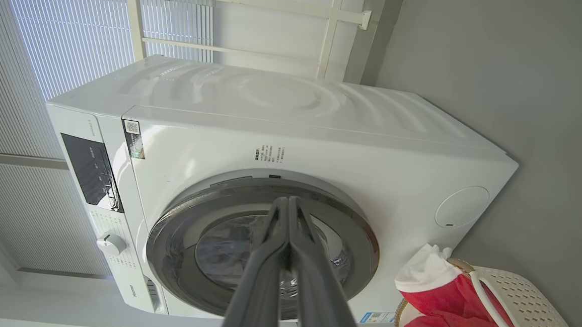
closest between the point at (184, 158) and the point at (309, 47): the point at (184, 158)
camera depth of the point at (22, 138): 104 centimeters
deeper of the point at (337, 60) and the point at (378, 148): the point at (337, 60)
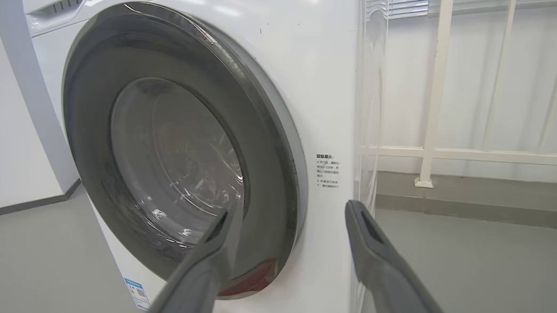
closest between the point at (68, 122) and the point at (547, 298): the point at (68, 122)
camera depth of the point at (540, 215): 84 centimeters
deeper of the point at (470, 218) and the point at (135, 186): the point at (470, 218)
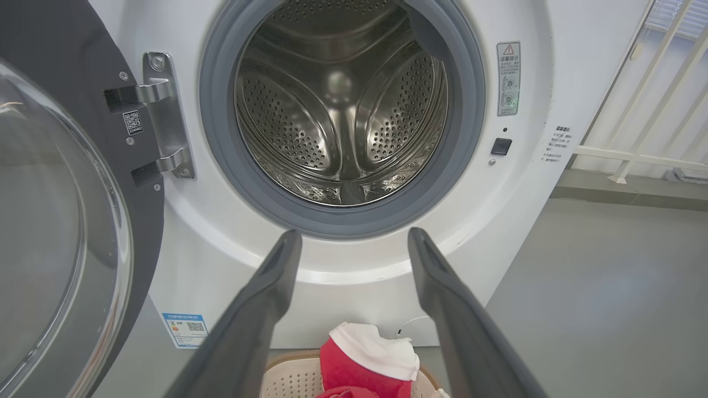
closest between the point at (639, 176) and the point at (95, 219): the point at (95, 219)
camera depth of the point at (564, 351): 54 centimeters
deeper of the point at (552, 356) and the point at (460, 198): the point at (552, 356)
